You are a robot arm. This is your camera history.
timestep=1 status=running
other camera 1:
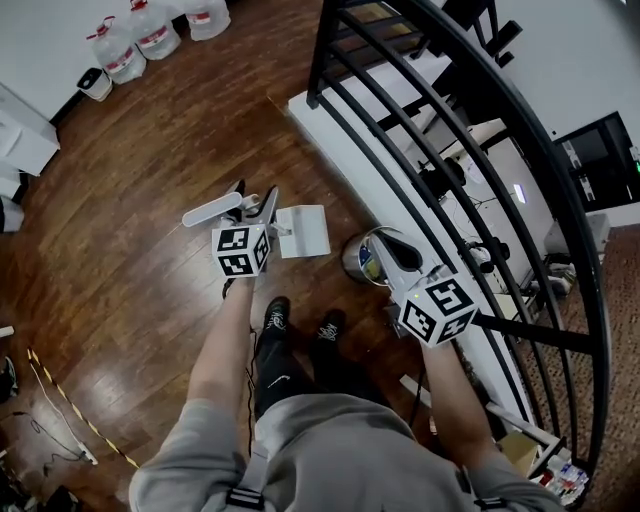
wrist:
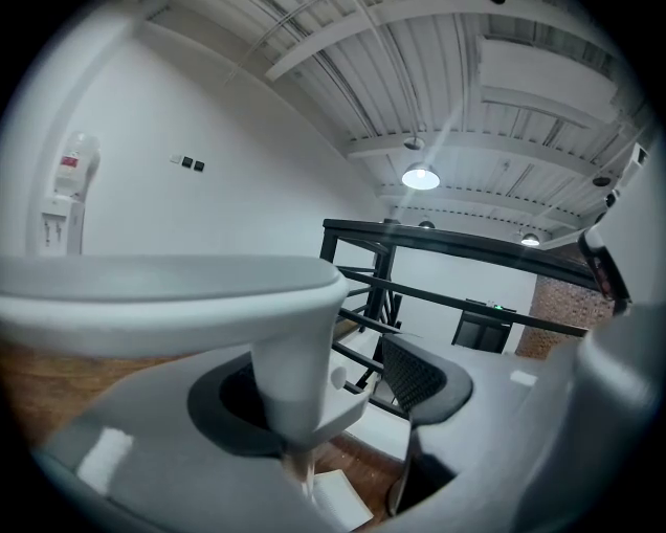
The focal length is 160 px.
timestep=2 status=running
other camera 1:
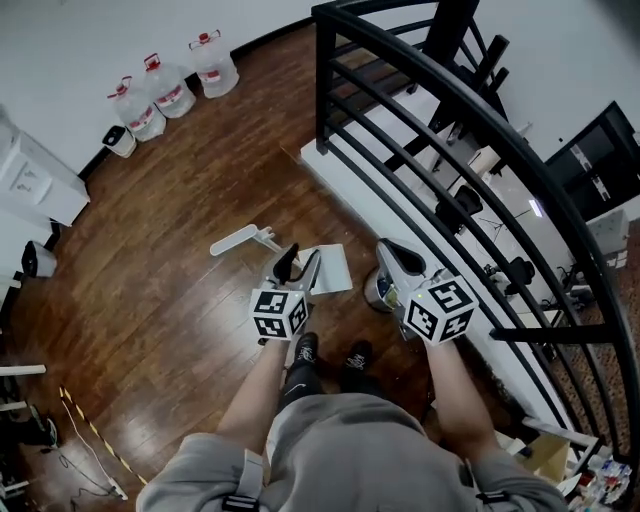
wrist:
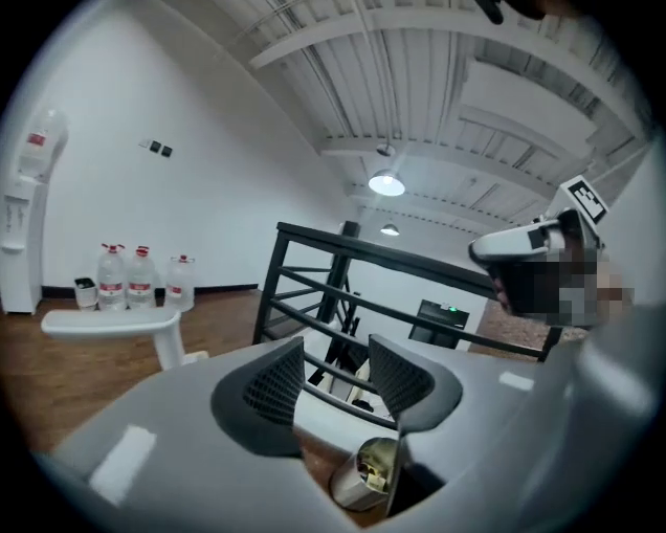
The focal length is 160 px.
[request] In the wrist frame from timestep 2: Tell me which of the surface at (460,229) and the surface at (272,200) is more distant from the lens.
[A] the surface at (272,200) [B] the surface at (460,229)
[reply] B
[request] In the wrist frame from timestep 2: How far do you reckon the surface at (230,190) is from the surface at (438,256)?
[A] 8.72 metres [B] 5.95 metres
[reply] B
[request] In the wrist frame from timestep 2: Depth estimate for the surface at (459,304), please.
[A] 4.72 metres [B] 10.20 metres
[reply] A
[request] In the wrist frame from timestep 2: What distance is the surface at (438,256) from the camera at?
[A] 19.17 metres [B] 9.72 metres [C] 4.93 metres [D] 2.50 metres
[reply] C
